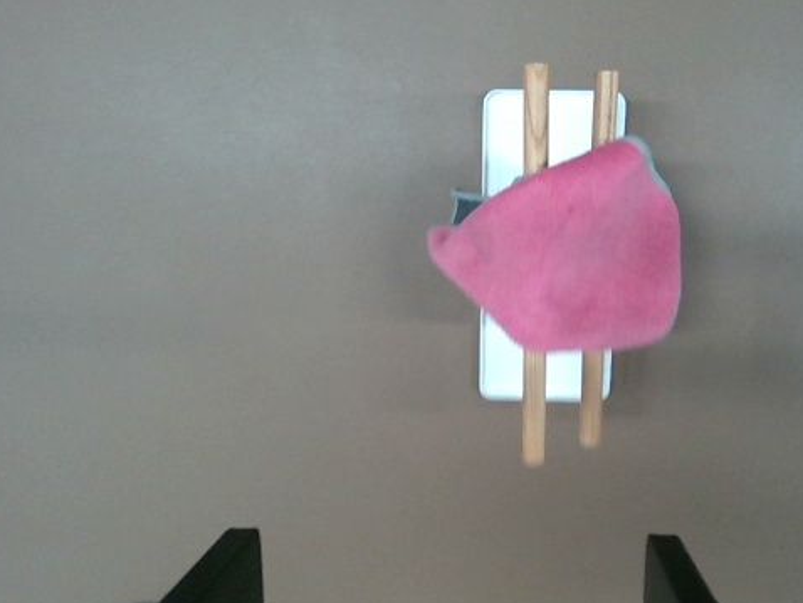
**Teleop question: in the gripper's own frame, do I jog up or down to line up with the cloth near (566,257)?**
up

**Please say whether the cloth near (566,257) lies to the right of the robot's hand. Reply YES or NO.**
YES

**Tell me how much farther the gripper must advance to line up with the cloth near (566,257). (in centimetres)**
22.4

